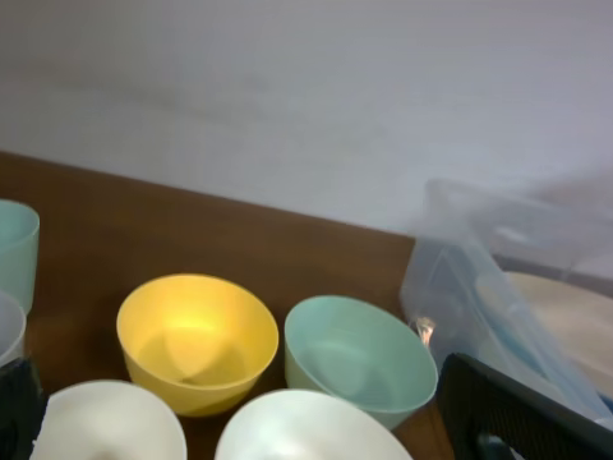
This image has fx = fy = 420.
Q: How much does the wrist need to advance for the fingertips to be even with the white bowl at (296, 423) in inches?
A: 4.6 inches.
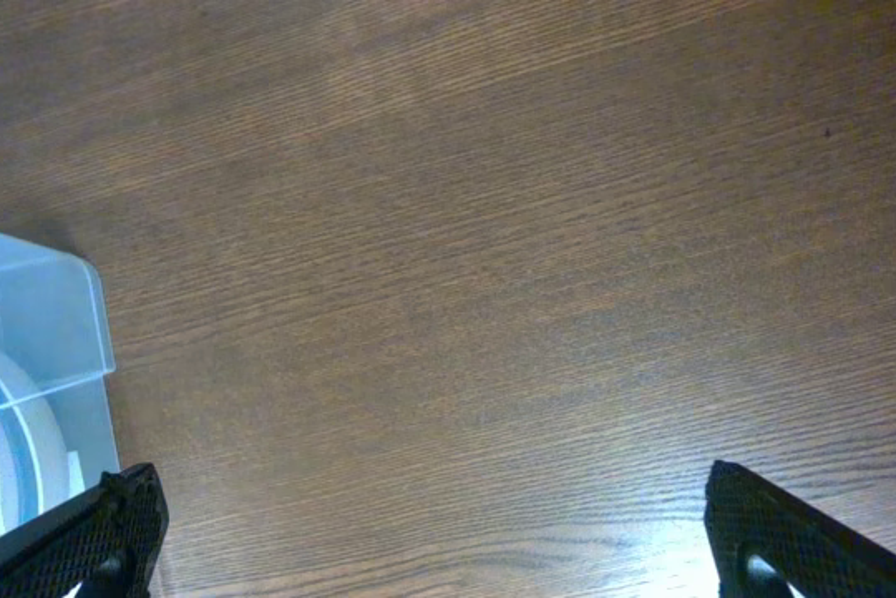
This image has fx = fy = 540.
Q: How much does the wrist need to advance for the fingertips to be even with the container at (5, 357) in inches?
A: 7.1 inches.
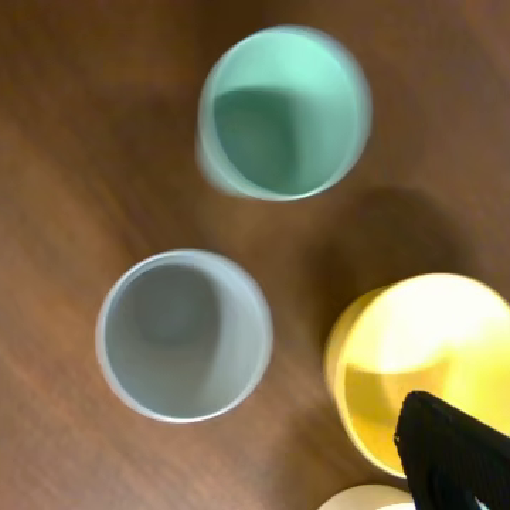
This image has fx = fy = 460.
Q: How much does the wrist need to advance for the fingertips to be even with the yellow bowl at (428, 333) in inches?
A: 7.4 inches.
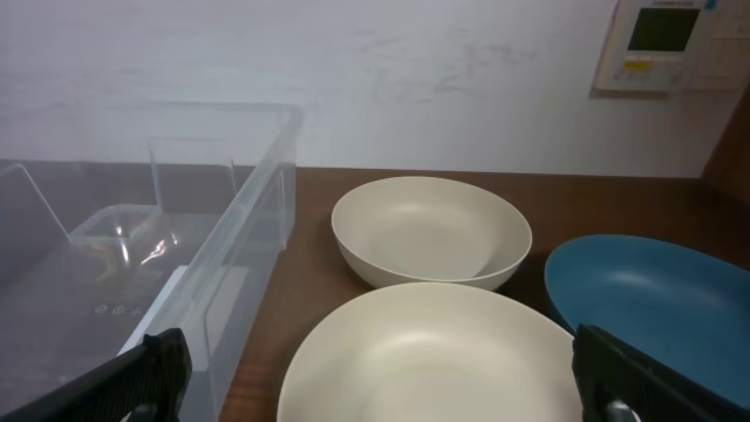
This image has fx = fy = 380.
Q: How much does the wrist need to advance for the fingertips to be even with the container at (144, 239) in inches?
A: 11.7 inches.
